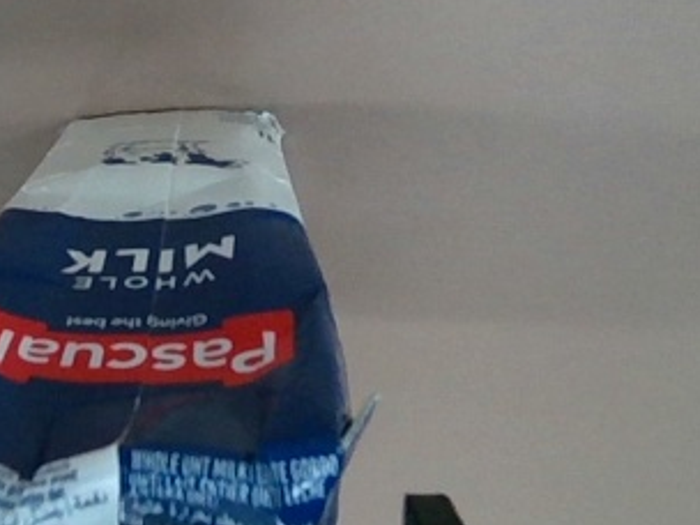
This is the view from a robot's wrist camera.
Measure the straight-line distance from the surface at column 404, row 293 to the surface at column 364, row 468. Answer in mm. 80 millimetres
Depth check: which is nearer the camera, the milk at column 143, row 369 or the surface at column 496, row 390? The milk at column 143, row 369
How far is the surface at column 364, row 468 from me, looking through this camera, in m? 0.371 metres
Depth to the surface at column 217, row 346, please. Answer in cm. 14.6 centimetres
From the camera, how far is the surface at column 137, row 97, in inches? 11.5 inches
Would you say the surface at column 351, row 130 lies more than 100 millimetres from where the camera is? Yes
